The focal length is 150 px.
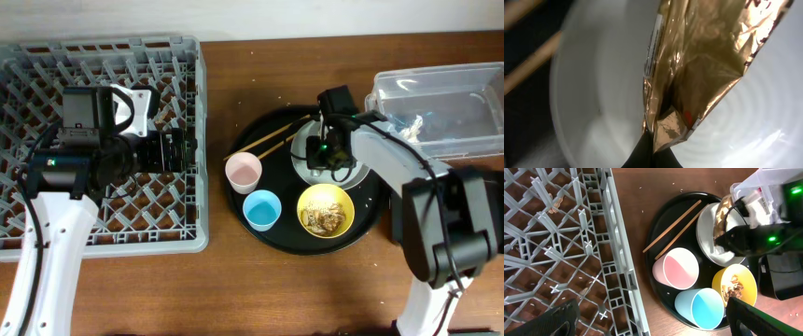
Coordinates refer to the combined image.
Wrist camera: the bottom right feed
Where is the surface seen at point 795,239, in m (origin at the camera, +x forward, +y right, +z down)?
(0.252, 0.239, -0.021)

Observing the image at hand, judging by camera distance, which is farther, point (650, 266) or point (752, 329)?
point (650, 266)

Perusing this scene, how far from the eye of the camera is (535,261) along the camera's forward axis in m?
0.269

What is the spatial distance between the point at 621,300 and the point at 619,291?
0.062 feet

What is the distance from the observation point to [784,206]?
9.68 inches

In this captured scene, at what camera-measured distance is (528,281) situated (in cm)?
26.4

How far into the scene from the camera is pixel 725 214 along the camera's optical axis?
343 millimetres

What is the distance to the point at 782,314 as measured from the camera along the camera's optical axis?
1.575 ft

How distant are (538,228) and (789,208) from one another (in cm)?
43.4

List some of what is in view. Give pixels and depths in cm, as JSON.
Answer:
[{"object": "gold foil wrapper", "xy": [721, 214], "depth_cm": 34.8}, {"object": "grey rack", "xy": [565, 248], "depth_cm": 29.0}, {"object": "chopsticks", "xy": [672, 226], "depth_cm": 38.0}]

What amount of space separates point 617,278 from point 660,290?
0.334ft

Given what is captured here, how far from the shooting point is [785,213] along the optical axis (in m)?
0.248

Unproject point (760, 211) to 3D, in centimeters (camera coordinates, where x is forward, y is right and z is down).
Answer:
(29.9, 21.3, -8.1)

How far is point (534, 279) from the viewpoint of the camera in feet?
0.877

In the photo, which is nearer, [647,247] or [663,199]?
[647,247]

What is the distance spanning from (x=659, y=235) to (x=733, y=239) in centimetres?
16.4

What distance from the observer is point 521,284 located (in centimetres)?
26.0

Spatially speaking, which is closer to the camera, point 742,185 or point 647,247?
point 647,247
